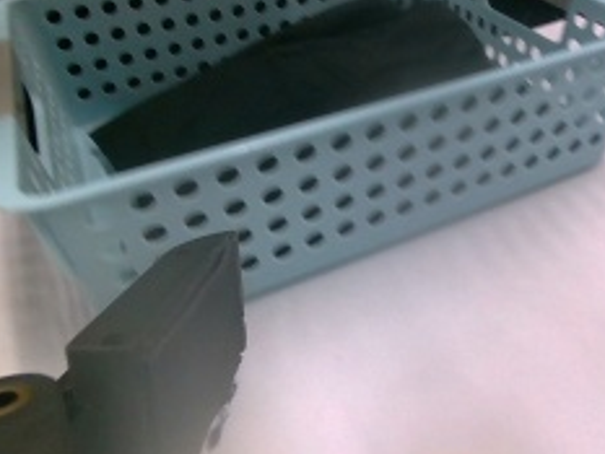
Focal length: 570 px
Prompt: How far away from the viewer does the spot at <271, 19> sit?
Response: around 38.6 centimetres

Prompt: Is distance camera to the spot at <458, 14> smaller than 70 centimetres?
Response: yep

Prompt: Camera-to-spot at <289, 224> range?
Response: around 23.7 centimetres

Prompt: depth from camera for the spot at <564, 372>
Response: around 21.0 centimetres

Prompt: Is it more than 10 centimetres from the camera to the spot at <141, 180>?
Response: yep

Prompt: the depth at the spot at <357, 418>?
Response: around 21.0 centimetres

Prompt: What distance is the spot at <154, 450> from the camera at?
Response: around 7.0 centimetres

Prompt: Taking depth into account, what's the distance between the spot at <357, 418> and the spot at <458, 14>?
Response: around 29.9 centimetres

